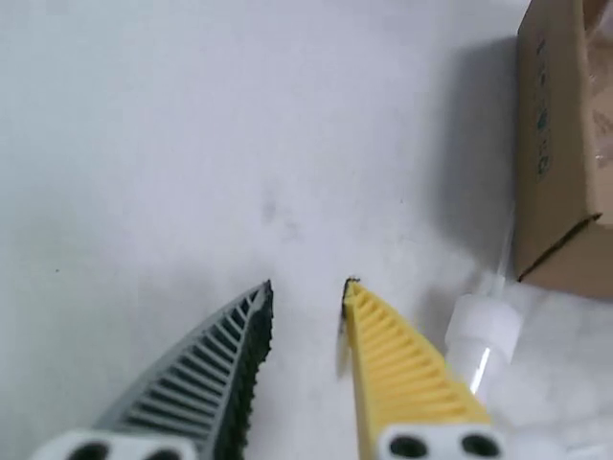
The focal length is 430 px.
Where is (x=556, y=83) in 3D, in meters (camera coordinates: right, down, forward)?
(0.108, -0.064, 0.187)

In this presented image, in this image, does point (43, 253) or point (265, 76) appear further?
point (265, 76)

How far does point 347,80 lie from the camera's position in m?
0.251

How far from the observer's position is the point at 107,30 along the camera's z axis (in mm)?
268

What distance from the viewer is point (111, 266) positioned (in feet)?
0.622

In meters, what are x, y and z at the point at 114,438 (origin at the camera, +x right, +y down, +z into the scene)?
(-0.033, 0.035, 0.074)

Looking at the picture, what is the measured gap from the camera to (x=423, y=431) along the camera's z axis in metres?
0.078

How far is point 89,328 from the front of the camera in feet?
0.577

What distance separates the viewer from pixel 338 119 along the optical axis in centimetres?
23.7

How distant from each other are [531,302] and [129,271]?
0.175 m

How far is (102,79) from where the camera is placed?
24.4 cm

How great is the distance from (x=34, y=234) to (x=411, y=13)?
0.255 metres

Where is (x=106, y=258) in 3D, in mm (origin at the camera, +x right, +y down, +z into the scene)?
(-89, 12, 192)

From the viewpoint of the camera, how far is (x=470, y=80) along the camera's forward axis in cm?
25.6

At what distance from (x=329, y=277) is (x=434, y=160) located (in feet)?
0.288

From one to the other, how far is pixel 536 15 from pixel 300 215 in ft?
0.557

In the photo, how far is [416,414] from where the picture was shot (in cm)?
8.7

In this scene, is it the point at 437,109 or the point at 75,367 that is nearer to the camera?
the point at 75,367

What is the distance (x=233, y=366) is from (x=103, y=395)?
0.095 m

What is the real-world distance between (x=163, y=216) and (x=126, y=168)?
0.115 feet

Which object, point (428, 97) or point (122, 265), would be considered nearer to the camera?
point (122, 265)
